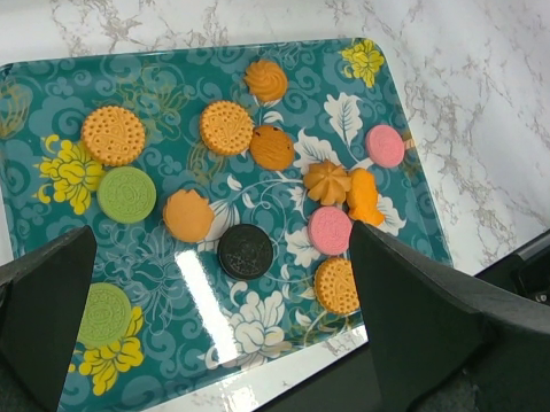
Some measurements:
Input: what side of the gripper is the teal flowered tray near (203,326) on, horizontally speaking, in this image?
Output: left
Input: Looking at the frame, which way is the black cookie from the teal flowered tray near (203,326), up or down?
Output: up
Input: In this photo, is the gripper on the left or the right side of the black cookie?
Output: left
